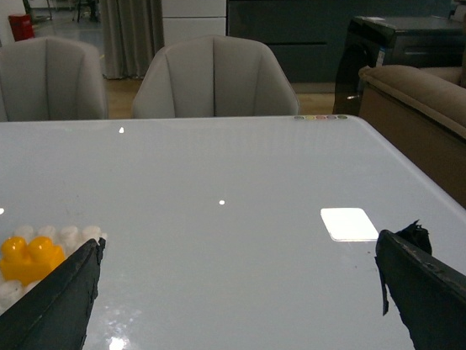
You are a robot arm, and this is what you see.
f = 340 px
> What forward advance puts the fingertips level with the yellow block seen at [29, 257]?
7.8 in.
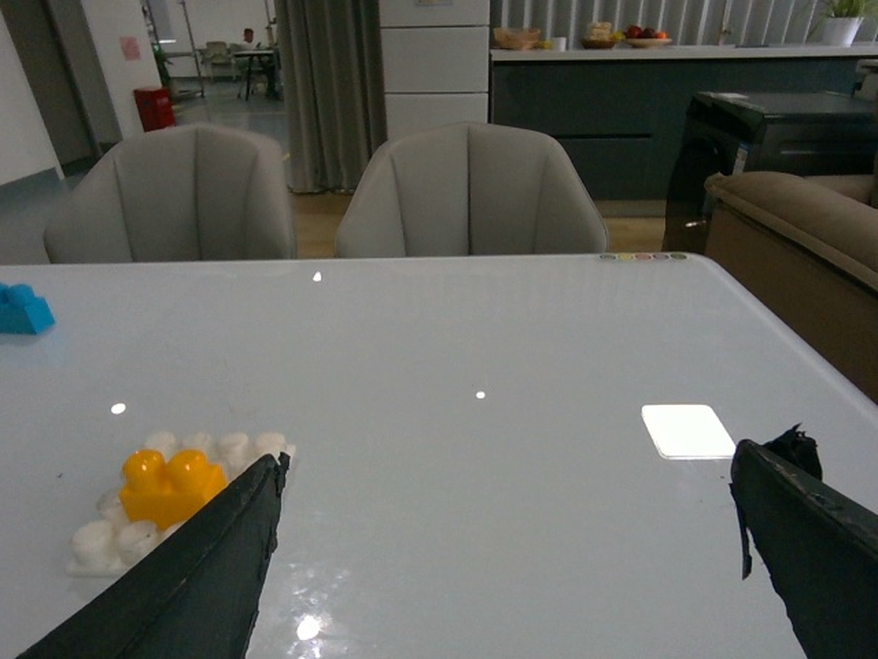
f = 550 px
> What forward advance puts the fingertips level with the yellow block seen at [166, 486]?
7.7 in.
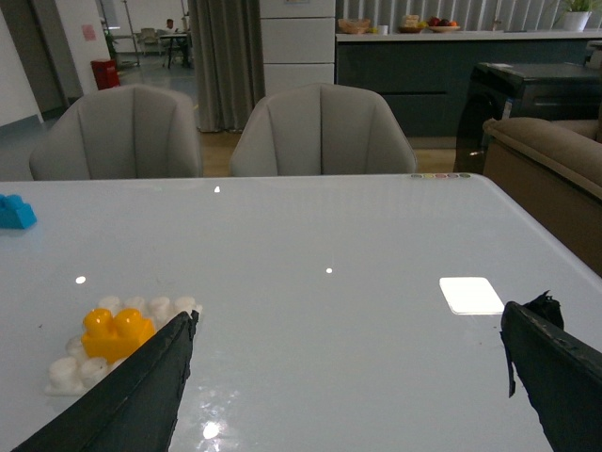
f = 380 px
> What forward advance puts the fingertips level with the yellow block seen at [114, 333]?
7.8 in.
